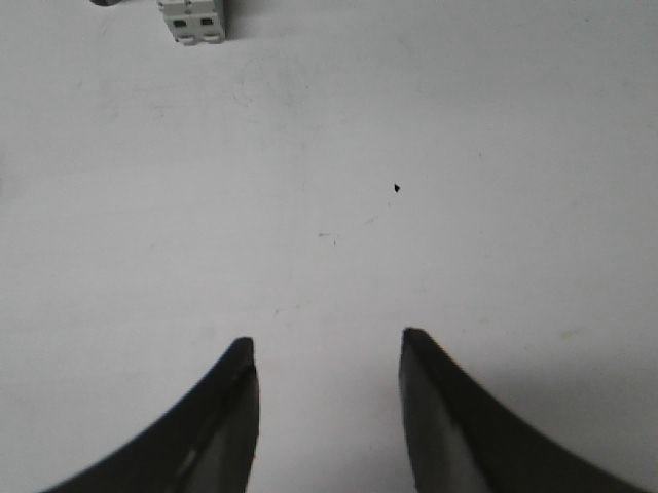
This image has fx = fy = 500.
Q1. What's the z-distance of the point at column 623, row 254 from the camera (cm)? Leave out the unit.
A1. 31.9

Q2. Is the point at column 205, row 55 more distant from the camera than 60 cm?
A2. No

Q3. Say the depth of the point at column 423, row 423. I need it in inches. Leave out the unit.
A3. 3.7

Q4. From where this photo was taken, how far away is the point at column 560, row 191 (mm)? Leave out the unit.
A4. 330

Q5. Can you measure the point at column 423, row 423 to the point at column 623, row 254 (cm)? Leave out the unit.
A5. 28.0

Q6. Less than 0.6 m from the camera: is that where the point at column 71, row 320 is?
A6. Yes

